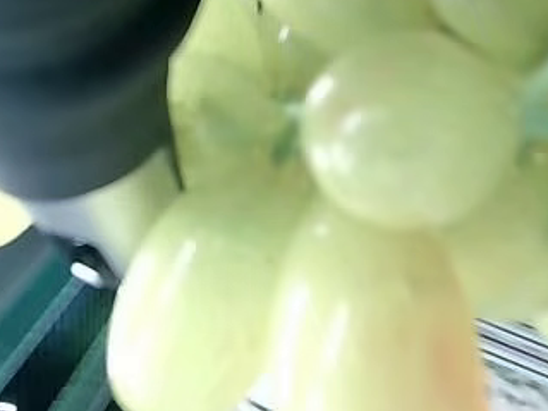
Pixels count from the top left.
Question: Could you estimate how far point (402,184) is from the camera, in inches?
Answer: 2.7

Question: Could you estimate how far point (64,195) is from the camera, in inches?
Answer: 3.0

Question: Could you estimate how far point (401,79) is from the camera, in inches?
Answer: 2.7

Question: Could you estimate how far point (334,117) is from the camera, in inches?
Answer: 2.8

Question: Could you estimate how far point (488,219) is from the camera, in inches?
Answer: 3.3

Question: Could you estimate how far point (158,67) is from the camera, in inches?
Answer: 2.8

